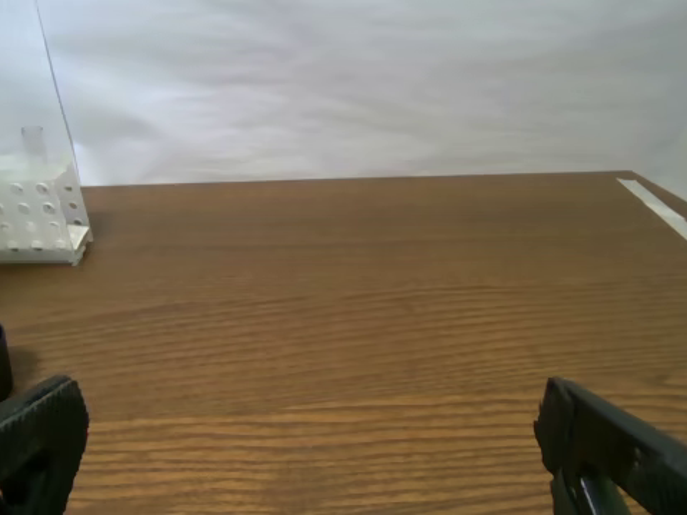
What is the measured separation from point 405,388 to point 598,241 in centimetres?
33.1

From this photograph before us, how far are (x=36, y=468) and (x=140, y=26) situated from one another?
54.4 centimetres

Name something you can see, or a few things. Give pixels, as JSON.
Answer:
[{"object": "tall clear panel", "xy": [55, 99]}]

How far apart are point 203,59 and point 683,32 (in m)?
0.599

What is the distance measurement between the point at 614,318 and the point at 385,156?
1.122 feet

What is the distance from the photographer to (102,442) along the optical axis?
0.275m

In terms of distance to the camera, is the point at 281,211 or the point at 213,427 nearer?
the point at 213,427

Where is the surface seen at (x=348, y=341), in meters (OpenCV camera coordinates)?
(0.003, 0.066, 0.369)

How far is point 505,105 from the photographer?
0.629 metres

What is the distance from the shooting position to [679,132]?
701mm

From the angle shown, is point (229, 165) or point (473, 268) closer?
point (473, 268)

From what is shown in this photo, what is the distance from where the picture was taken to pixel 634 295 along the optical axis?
44.9 cm

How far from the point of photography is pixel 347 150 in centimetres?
62.6

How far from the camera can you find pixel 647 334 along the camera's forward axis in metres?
0.401

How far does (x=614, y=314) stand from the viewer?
1.381ft

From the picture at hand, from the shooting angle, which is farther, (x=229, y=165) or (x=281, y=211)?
(x=229, y=165)

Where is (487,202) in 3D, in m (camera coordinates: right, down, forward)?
(0.179, -0.069, 0.602)

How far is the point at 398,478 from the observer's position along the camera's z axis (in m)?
0.272
